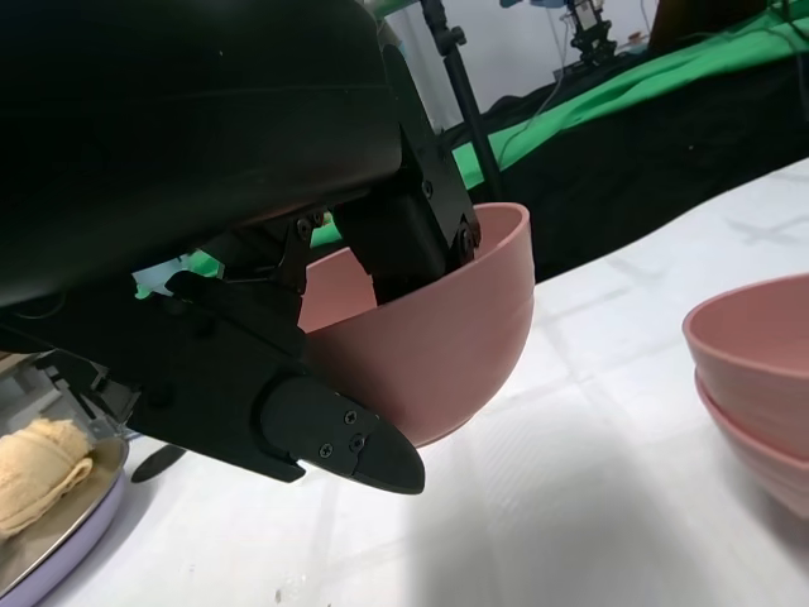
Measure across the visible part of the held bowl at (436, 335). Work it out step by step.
Physical size ~ 6.5 cm
Opposite edges: (321, 367), (534, 299)
Apparent size = sqrt((534 - 321)**2 + (367 - 299)**2) = 224 px
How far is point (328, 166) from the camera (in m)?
0.077
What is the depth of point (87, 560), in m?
0.353
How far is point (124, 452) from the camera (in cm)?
39.5
